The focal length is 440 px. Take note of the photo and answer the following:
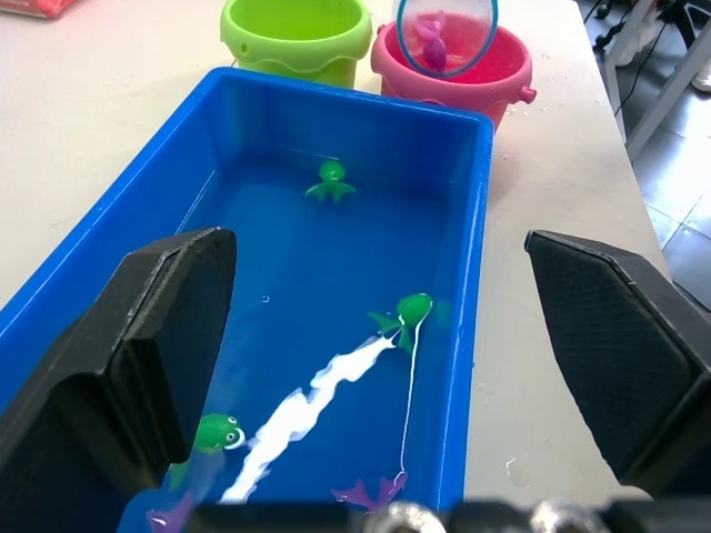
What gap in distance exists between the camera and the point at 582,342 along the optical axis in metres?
0.078

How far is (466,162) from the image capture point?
289 millimetres

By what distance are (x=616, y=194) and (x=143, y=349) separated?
41.1 centimetres

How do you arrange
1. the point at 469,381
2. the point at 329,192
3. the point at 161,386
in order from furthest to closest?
the point at 329,192 > the point at 469,381 > the point at 161,386

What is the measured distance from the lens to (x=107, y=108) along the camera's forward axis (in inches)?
15.86

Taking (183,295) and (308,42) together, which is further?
(308,42)

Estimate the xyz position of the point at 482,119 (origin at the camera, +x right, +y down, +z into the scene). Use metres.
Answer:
(0.084, -0.096, 0.286)

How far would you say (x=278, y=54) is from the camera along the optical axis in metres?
0.306

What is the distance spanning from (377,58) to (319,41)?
0.140 ft

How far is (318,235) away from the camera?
0.986ft

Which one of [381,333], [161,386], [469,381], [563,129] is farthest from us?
[563,129]

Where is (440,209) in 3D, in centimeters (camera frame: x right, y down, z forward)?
(6.2, -4.1, 31.9)

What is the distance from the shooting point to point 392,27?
0.328m

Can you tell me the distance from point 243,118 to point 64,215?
14.6cm

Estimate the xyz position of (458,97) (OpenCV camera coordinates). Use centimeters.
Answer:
(7.0, -11.4, 29.4)

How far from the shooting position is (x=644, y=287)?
6.6 centimetres

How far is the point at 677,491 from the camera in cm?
6.1

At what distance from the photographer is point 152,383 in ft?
0.201

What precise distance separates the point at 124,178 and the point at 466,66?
10.04 inches

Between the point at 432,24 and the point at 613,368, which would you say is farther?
the point at 432,24

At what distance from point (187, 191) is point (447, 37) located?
0.752 ft

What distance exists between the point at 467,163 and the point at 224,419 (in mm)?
209

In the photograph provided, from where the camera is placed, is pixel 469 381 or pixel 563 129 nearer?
pixel 469 381
